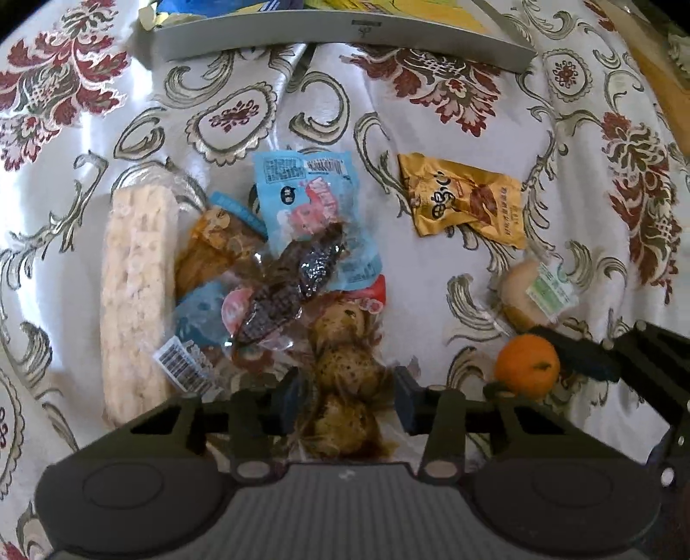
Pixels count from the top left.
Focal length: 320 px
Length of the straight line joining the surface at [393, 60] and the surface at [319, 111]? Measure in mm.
Around 95 mm.
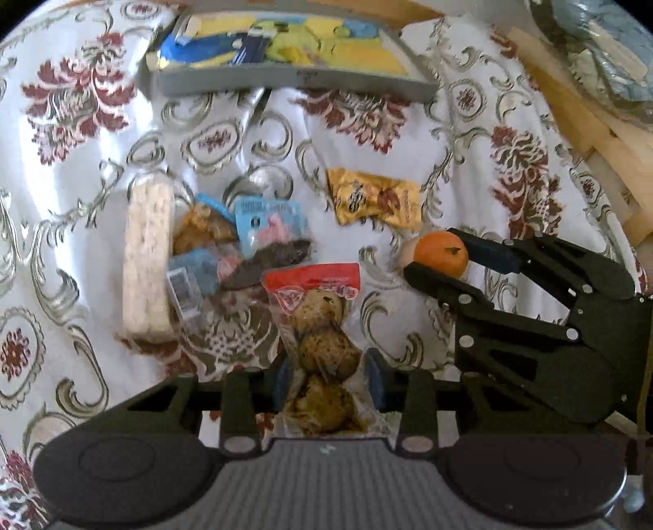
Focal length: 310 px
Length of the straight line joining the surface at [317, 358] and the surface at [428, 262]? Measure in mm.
Around 92 mm.
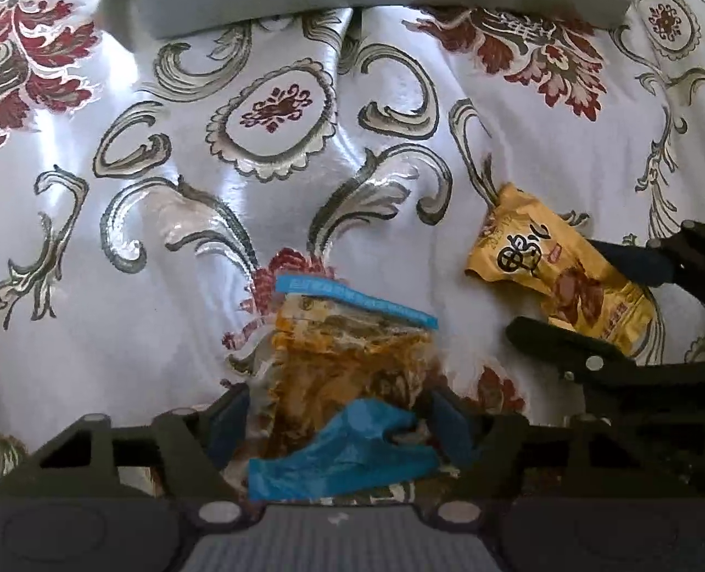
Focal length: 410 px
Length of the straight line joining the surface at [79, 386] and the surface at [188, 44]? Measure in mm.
Around 200 mm.
